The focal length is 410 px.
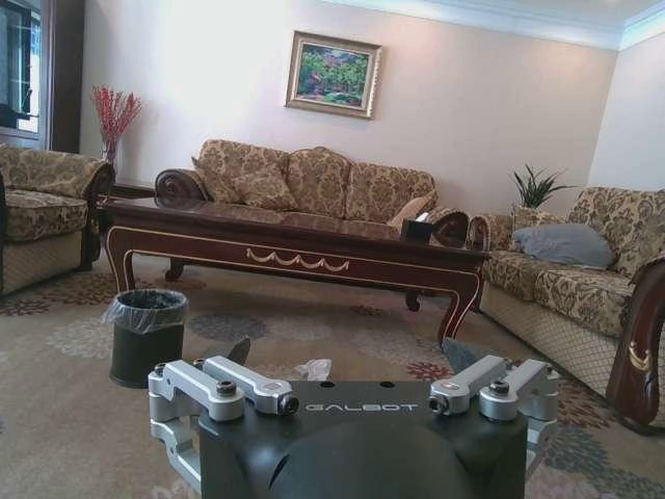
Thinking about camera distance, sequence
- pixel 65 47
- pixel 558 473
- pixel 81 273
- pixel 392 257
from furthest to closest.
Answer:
pixel 65 47 → pixel 81 273 → pixel 392 257 → pixel 558 473

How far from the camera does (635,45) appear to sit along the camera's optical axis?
354.6 cm

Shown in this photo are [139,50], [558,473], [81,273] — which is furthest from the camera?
[139,50]

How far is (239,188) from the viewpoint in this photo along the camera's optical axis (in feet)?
10.606

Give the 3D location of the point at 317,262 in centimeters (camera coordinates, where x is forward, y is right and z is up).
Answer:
(180.1, -4.3, -4.4)

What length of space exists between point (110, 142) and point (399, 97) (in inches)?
101.09

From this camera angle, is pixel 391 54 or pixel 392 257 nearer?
pixel 392 257

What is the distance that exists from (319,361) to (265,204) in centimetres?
187.6

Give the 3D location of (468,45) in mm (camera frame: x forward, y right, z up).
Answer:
(3632, 1268, 1867)

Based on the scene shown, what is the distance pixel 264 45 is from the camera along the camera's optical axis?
355.9 centimetres

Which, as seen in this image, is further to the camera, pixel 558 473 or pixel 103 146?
pixel 103 146

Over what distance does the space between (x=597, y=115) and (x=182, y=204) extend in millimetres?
3852

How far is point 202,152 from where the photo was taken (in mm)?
3401

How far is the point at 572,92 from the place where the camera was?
3742 mm

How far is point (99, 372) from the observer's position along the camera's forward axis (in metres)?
1.322

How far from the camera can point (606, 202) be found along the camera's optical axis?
2.510 metres

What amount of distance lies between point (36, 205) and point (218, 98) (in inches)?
85.76

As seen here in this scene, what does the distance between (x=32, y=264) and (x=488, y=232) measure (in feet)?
8.377

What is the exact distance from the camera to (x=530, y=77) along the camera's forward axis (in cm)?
370.2

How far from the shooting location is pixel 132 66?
11.618 ft

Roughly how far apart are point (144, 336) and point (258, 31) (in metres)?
3.175

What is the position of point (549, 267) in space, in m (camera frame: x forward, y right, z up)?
(2.056, 1.128, -0.077)

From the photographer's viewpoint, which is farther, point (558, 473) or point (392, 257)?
point (392, 257)
